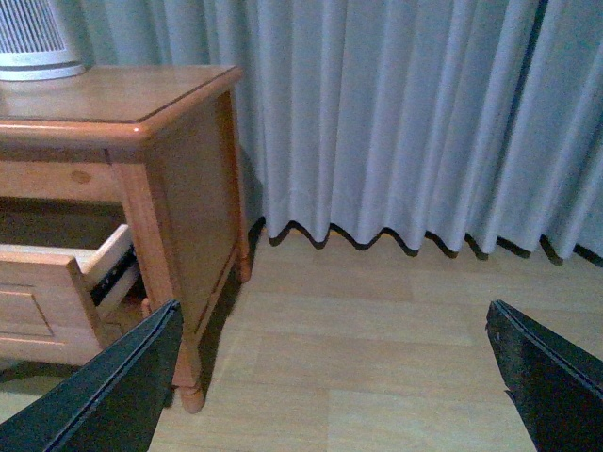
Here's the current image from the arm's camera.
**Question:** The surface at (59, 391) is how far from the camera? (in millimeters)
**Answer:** It's roughly 68 mm from the lens.

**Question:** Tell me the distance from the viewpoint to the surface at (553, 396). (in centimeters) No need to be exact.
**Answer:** Close to 8 cm.

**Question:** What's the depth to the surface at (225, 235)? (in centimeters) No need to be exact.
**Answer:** It's roughly 71 cm from the lens.

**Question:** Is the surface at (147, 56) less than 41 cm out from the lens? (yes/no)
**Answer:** no

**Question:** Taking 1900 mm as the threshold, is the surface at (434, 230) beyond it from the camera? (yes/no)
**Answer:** no

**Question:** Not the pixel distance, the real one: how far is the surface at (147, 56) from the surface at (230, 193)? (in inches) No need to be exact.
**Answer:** Roughly 16 in.

